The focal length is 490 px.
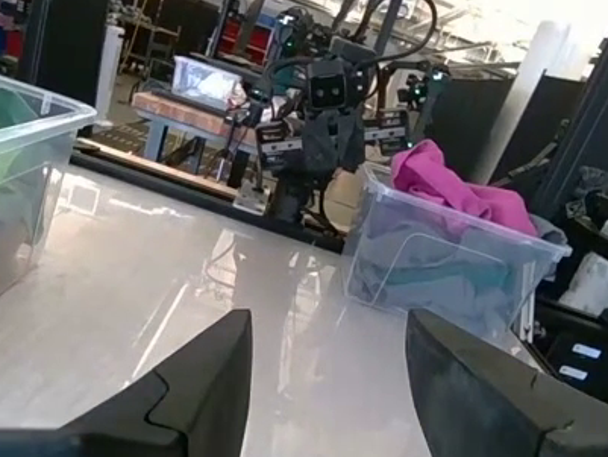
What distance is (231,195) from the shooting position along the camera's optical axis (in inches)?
32.86

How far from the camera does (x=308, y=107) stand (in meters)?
0.593

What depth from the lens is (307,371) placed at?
435mm

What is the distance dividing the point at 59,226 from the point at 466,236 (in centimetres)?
45.6

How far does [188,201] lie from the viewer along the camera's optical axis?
75.2 cm

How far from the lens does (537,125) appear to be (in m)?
3.839

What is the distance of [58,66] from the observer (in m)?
3.146

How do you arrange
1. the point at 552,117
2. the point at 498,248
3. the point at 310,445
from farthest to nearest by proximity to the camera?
the point at 552,117, the point at 498,248, the point at 310,445

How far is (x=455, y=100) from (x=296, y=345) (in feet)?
15.826

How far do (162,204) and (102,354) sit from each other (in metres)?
0.377

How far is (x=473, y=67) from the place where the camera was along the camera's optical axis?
4.808 metres

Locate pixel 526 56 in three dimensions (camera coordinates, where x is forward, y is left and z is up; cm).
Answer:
(432.7, -191.6, 147.2)

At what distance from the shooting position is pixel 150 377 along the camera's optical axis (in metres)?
0.071

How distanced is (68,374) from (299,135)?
0.393 meters

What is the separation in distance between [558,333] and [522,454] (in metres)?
0.844

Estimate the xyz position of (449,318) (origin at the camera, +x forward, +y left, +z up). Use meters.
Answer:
(0.616, -0.182, -0.112)

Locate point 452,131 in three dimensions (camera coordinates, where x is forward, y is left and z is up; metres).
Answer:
(4.907, -1.454, 0.949)

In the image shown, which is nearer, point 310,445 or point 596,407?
point 596,407

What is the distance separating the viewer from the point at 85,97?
3387 millimetres

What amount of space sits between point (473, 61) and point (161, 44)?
9.899ft

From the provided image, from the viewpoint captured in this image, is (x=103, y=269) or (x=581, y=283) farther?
(x=581, y=283)

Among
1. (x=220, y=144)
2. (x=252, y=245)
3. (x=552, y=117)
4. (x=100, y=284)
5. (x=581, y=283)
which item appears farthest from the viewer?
(x=552, y=117)

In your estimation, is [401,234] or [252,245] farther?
[252,245]
